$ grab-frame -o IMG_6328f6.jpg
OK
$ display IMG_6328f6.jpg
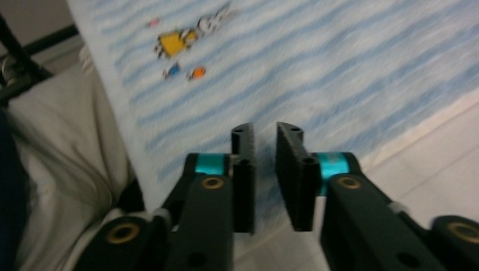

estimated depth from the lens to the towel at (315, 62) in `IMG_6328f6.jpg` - 15.3cm.
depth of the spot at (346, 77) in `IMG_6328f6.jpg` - 14.8cm.
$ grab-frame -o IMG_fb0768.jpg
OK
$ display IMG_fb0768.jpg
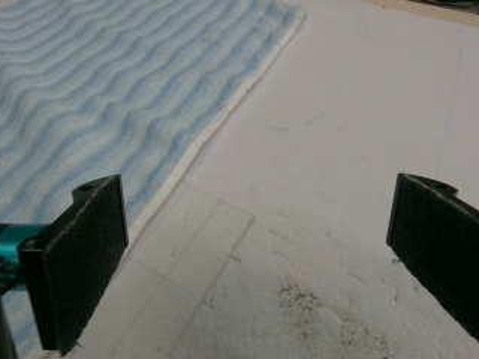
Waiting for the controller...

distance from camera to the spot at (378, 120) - 20.7cm.
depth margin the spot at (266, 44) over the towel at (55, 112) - 5.4cm.
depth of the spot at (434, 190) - 8.3cm.
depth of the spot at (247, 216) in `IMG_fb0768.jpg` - 16.2cm.
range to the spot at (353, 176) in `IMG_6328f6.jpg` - 6.9cm.
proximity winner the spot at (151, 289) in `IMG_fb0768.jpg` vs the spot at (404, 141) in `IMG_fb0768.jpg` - The spot at (151, 289) in `IMG_fb0768.jpg`.
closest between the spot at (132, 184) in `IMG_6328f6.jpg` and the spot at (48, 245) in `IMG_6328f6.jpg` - The spot at (48, 245) in `IMG_6328f6.jpg`.
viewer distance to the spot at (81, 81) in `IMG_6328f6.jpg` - 31.7cm.
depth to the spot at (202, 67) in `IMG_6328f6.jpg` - 15.8cm.
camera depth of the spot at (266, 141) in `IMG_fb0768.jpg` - 19.5cm.
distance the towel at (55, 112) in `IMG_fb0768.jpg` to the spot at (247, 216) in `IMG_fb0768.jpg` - 14.6cm.
